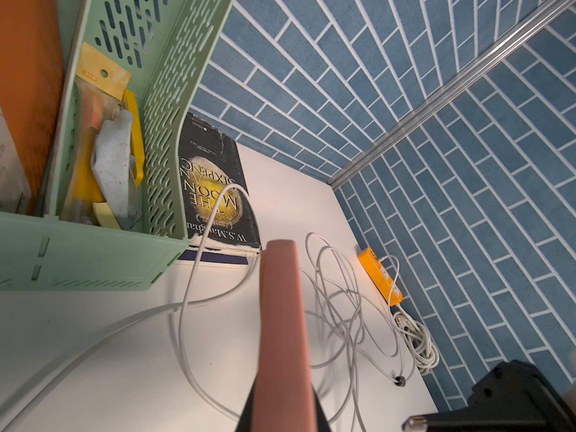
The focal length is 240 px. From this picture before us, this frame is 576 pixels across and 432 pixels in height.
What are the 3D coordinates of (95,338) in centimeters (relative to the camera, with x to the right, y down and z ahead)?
(-15.6, 9.3, 18.6)

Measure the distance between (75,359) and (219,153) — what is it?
0.294 metres

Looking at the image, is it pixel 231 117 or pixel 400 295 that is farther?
pixel 400 295

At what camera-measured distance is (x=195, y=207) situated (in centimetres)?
29.5

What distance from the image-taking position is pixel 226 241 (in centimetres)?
30.5

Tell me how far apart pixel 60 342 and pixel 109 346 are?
0.106 ft

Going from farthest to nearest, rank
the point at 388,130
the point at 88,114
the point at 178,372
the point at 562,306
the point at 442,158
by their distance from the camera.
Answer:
the point at 388,130, the point at 442,158, the point at 562,306, the point at 88,114, the point at 178,372

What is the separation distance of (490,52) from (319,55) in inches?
18.07

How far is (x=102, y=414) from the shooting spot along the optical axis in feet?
0.542

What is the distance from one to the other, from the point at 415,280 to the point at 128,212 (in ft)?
2.333

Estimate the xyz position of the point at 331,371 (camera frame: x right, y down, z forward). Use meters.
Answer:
(0.067, 0.227, 0.363)

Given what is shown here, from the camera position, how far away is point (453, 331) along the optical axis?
0.623 metres

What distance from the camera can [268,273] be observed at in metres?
0.080

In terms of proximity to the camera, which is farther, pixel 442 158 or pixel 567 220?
pixel 442 158

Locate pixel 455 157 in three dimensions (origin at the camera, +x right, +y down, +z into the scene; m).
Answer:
(0.441, -0.142, 0.660)

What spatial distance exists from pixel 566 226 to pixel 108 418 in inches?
31.88

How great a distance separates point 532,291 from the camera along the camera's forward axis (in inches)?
21.36

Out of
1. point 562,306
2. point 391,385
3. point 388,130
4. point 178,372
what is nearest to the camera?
point 178,372

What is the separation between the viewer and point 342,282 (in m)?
0.534

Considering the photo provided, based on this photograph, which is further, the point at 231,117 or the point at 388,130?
the point at 388,130

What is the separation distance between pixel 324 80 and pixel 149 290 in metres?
0.467

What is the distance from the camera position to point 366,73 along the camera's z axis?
53.0cm

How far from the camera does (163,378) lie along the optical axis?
8.00 inches
